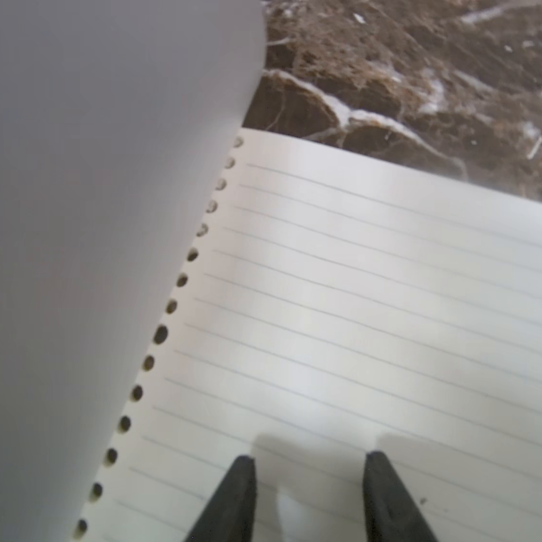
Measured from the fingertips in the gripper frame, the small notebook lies 48 millimeters right, 26 millimeters up and 34 millimeters forward.
